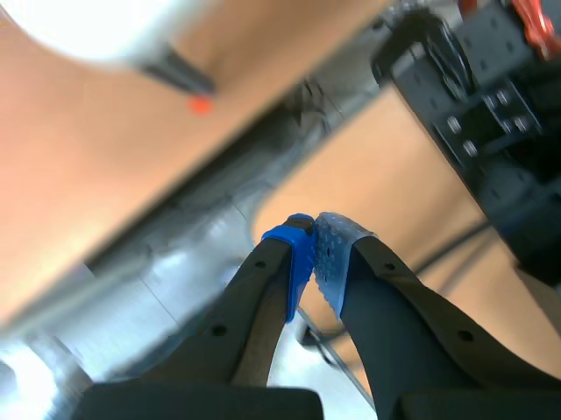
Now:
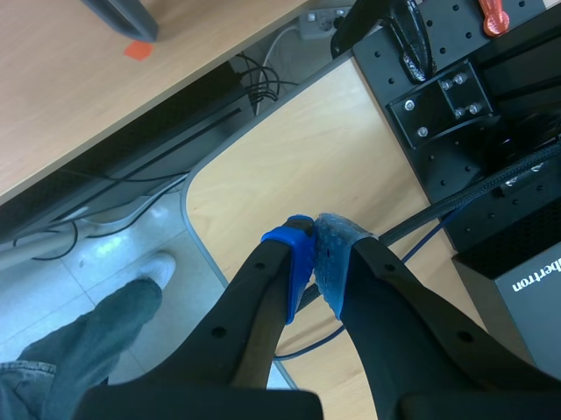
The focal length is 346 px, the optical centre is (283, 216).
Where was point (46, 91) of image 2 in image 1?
[130, 149]
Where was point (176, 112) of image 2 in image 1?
[234, 146]
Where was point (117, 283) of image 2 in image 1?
[191, 297]
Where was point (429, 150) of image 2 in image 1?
[479, 163]
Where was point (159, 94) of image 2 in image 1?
[221, 140]
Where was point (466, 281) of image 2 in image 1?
[530, 288]
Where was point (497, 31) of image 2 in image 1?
[541, 39]
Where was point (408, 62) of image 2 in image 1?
[449, 82]
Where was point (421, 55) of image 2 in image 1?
[461, 76]
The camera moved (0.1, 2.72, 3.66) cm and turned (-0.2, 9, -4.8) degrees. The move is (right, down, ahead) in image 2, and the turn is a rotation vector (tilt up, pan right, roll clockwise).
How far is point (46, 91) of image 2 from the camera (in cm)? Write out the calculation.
Match in image 1: (130, 149)
Lens distortion: small
Corrected for the turn = (130, 149) rotated by (0.2, -9, 4.8) degrees = (66, 126)
Disparity in y = 126 − 91 = 35 px
Pixels from centre = 126 − 216 = -90 px
Depth = (focal length × move down − pixels from centre × move ahead) ÷ disparity = (346 × 2.72 − (-90) × 3.66) ÷ 35 = (941.12 − (-329.4)) ÷ 35 = 1270.52 ÷ 35 = 36.3 cm
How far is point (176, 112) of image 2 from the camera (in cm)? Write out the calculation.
Match in image 1: (234, 146)
Lens distortion: small
Corrected for the turn = (234, 146) rotated by (0.2, -9, 4.8) degrees = (183, 136)
Disparity in y = 136 − 112 = 24 px
Pixels from centre = 136 − 216 = -80 px
Depth = (focal length × move down − pixels from centre × move ahead) ÷ disparity = (346 × 2.72 − (-80) × 3.66) ÷ 24 = (941.12 − (-292.8)) ÷ 24 = 1233.92 ÷ 24 = 51.4 cm
